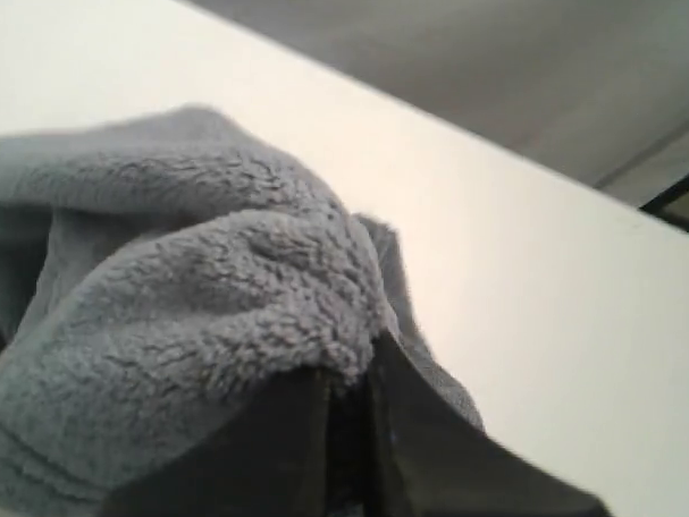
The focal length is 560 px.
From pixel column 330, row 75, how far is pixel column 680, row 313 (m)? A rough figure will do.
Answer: 0.32
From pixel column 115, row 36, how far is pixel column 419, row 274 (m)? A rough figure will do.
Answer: 0.26
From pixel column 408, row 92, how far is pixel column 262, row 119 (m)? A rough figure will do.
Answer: 0.67
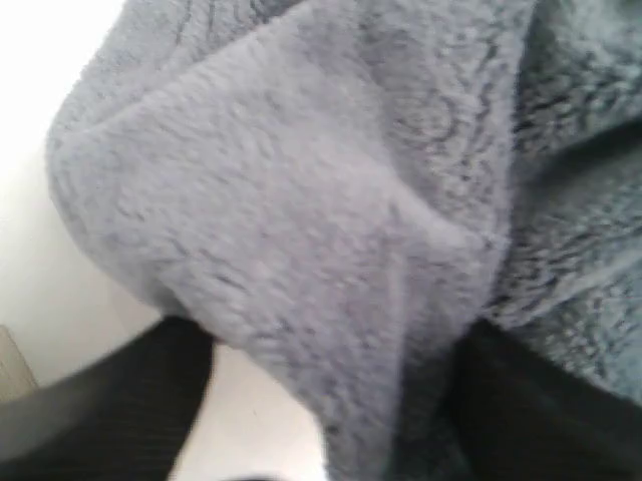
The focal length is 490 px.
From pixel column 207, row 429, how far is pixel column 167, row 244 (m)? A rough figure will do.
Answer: 0.11
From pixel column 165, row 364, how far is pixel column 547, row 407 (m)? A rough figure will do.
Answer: 0.06
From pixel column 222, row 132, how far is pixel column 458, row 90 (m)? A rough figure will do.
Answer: 0.05
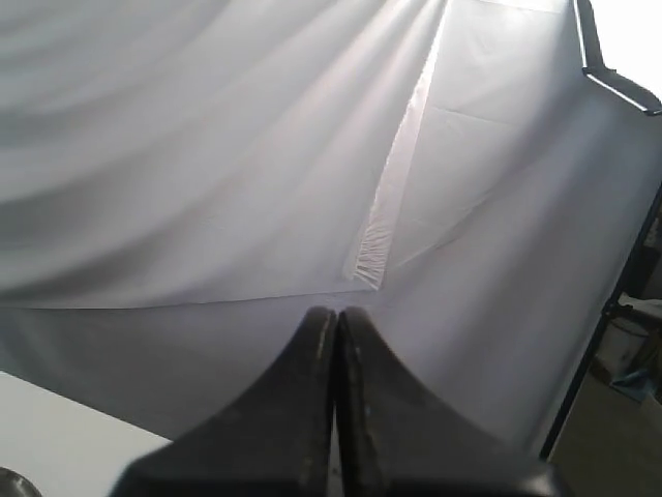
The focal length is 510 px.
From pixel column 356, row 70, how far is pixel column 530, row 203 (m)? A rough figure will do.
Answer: 0.48
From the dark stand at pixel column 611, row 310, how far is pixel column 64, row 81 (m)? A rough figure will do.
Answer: 1.36
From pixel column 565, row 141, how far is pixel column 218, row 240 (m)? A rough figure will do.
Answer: 0.83
